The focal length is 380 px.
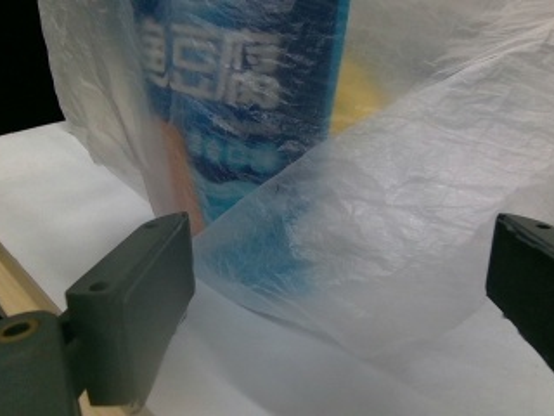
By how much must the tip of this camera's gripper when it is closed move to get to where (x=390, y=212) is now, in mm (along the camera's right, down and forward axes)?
(31, -5, 48)

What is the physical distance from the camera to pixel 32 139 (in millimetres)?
538

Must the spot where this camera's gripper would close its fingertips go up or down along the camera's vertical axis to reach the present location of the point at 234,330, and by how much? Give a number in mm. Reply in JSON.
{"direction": "down", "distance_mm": 67}

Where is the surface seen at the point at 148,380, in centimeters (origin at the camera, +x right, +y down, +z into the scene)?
(-2.6, 3.5, 7.8)

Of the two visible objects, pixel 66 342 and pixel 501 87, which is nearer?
pixel 66 342

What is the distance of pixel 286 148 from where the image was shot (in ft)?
0.617

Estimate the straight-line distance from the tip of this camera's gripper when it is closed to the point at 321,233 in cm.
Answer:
6.5

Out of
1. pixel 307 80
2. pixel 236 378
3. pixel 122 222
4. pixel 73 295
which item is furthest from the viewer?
pixel 122 222

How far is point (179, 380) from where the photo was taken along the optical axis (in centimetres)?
20.7

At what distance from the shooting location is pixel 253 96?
18.7 centimetres

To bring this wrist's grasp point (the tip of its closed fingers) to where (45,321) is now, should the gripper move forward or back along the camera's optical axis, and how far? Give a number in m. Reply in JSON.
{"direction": "back", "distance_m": 0.044}

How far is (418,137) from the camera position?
15.5 cm

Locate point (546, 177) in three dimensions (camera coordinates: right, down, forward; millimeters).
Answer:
(104, -12, 136)

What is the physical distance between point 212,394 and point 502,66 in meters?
0.207

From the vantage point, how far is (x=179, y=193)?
0.248 m

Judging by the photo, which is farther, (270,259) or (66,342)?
(270,259)

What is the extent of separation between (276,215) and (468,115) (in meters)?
0.098

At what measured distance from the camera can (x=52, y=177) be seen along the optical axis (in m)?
0.428

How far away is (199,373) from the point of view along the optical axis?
20.9 centimetres

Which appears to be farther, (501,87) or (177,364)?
(177,364)

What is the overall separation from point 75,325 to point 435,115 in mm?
145

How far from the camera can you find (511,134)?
14.3 cm

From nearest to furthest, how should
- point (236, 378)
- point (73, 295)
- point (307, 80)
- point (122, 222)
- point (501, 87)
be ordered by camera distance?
point (73, 295)
point (501, 87)
point (307, 80)
point (236, 378)
point (122, 222)

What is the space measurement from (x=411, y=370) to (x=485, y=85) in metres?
0.149

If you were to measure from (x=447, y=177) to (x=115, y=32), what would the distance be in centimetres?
19.4

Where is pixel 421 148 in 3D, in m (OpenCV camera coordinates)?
(0.061, -0.025, 0.154)

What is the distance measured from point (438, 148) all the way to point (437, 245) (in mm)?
41
